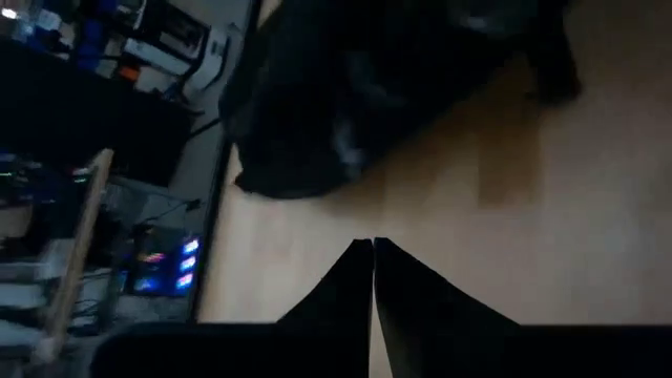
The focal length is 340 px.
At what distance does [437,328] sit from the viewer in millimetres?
56

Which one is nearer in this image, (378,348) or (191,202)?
(378,348)

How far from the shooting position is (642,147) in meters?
0.192

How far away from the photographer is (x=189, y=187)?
333.9cm

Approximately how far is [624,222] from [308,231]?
0.279 meters

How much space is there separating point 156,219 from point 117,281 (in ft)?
1.785

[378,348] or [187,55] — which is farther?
[187,55]

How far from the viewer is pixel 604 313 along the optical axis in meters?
0.186

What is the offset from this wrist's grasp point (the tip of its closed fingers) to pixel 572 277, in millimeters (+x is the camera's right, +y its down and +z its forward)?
(129, 32, 91)

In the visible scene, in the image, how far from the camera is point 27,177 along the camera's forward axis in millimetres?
2548

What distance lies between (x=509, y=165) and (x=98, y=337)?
293.8cm

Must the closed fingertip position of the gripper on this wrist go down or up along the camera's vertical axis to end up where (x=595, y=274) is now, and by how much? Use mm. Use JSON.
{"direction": "down", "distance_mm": 28}

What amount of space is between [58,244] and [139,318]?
0.774 metres

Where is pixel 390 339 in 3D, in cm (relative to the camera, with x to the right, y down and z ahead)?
(1.2, 3.6, 8.2)

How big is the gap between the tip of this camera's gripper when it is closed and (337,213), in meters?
0.250

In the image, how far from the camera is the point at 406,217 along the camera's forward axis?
0.296 meters

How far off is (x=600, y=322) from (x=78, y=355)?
304.4 centimetres

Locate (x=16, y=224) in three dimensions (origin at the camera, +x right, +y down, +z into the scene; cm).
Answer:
(-212.8, 21.0, 222.1)

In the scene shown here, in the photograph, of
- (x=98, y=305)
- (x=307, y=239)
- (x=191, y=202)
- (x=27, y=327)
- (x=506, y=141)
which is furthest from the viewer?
(x=191, y=202)

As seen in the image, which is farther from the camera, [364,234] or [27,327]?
[27,327]

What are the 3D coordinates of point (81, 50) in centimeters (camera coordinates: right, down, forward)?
(-246.0, -135.4, 321.5)

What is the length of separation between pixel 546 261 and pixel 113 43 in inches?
163.56

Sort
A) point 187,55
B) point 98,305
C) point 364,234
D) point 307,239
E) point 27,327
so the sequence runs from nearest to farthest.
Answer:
point 364,234 → point 307,239 → point 27,327 → point 98,305 → point 187,55

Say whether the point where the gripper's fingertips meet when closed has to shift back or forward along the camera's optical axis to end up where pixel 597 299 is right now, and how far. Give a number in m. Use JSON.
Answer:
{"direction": "forward", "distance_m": 0.080}

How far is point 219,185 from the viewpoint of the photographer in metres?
0.578

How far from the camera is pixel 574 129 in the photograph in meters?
0.219

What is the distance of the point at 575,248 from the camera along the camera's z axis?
0.666ft
